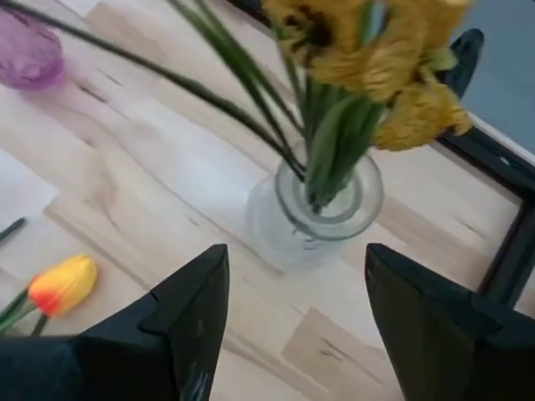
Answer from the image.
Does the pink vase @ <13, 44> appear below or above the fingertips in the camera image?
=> Above
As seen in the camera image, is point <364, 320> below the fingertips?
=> Yes
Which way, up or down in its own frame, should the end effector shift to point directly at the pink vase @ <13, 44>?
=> Up
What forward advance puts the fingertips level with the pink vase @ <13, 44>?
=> Roughly 18.4cm
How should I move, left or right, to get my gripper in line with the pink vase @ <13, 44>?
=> Left
